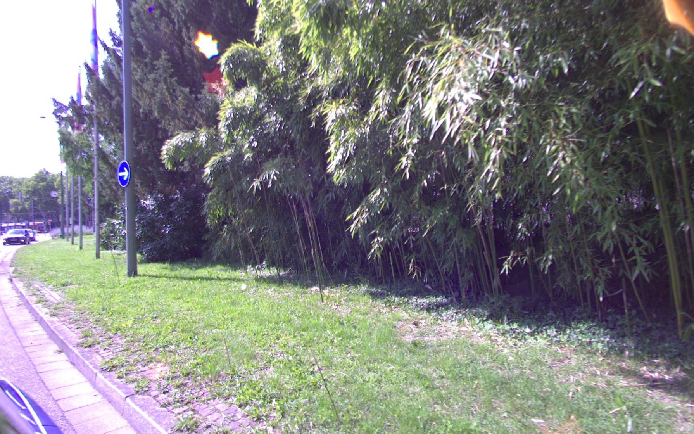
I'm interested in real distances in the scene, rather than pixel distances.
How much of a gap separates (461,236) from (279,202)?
4594 millimetres

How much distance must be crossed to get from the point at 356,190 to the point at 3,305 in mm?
7154

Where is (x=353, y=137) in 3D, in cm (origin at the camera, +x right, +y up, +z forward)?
(8, 101, 507)

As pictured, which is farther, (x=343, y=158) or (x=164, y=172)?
(x=164, y=172)

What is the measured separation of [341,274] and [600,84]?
5.87m

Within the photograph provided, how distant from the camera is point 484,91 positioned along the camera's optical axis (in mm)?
2293

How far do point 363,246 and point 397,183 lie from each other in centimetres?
281

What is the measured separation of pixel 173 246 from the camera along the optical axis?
11.8 m

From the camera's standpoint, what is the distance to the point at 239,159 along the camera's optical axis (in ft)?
26.5

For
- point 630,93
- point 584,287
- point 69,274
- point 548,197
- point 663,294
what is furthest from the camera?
point 69,274

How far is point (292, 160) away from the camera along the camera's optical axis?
761 cm

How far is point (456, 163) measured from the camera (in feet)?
15.9

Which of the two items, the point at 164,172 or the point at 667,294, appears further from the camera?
the point at 164,172

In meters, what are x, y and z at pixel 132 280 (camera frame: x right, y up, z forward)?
(-4.74, -1.37, 8.41)

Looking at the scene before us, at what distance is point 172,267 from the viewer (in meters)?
10.6

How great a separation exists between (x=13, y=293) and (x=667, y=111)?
12.1 metres

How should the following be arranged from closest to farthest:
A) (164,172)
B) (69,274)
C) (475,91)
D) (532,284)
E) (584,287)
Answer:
(475,91) → (584,287) → (532,284) → (69,274) → (164,172)

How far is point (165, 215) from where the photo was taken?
11985mm

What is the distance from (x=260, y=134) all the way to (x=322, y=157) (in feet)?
4.42

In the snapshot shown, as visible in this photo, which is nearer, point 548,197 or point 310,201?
point 548,197

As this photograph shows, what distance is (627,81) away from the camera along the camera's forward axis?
132 inches

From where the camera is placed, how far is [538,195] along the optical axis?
3936mm

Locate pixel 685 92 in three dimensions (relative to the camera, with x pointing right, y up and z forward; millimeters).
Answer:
(2641, 944, 3088)
